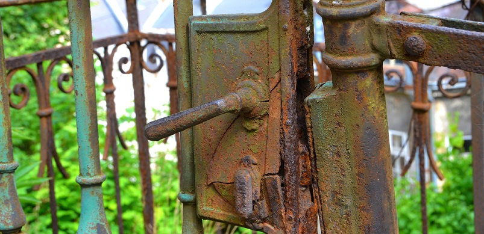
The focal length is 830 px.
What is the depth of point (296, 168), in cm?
82.2
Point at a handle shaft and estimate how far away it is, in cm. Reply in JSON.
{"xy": [191, 117], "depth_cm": 79.8}
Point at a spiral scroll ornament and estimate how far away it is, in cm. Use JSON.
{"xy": [20, 87], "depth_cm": 130.7}
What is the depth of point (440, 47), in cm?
76.9
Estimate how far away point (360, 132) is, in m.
0.799
